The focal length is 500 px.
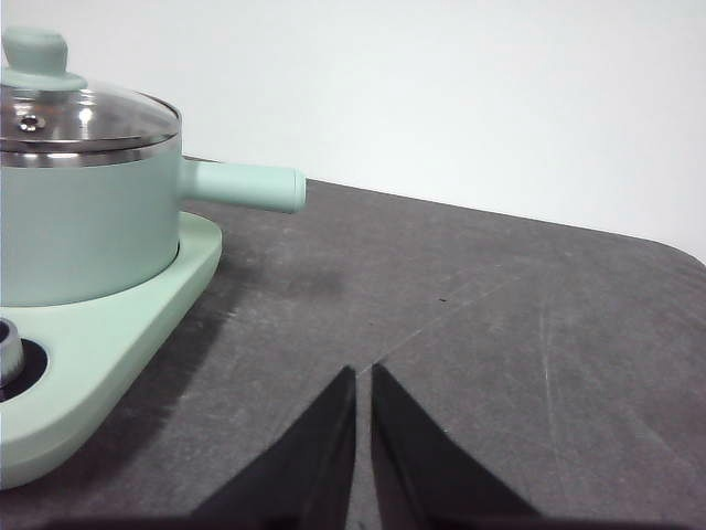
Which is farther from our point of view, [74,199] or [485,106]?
[485,106]

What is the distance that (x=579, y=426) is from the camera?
344mm

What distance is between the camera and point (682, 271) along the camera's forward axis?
64.7cm

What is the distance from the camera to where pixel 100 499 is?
23.9 centimetres

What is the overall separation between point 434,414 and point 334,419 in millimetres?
253

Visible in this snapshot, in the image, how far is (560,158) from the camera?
0.696 metres

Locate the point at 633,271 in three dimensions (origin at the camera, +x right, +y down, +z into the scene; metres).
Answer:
(0.336, 0.009, 0.619)

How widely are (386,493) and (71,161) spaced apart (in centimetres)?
23.3

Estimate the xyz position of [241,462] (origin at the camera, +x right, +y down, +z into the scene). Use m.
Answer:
(-0.066, 0.108, 0.272)

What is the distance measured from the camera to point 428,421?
0.093 meters

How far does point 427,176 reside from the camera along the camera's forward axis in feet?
2.365

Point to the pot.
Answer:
(77, 117)

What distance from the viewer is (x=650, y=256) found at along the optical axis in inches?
26.55

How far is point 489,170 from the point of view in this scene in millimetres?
711

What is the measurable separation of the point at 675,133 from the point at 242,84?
590 millimetres

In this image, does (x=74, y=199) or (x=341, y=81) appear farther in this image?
(x=341, y=81)

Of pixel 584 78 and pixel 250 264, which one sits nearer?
pixel 250 264

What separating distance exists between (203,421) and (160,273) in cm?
9.9
